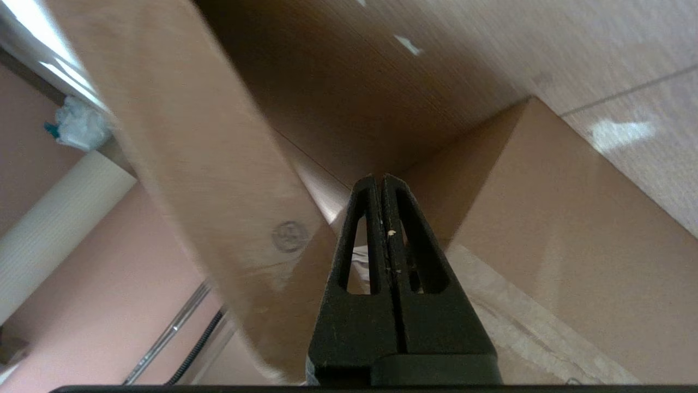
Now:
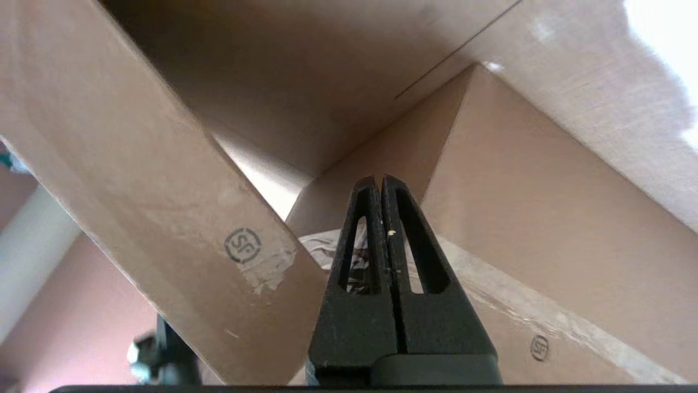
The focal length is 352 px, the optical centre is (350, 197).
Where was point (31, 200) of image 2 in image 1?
[72, 173]
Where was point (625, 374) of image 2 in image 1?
out of view
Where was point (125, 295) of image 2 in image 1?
[141, 277]
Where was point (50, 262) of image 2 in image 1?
[78, 234]
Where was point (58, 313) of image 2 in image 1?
[77, 284]
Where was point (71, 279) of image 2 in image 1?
[93, 253]
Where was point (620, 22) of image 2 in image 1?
out of view
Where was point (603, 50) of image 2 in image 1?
out of view
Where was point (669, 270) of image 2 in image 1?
out of view
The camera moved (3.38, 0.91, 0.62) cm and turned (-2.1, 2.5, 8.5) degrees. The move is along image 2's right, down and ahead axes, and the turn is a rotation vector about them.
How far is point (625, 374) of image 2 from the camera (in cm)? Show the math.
In image 1: out of view, so can't triangulate
Estimated depth ≈ 14.9 cm
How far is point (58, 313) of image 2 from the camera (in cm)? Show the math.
In image 1: (77, 284)
Lens distortion: small
Corrected for the turn = (77, 284) rotated by (2.1, -2.5, -8.5) degrees = (70, 315)
Parallax in x = 70 - 58 = 12 px
Pixels from centre = 70 - 350 = -280 px
Depth = (focal length * move right - pixels from centre * move ahead) / parallax = (352 * 3.38 - (-280) * 0.62) / 12 = (1189.76 - (-173.6)) / 12 = 1363.36 / 12 = 113.6 cm
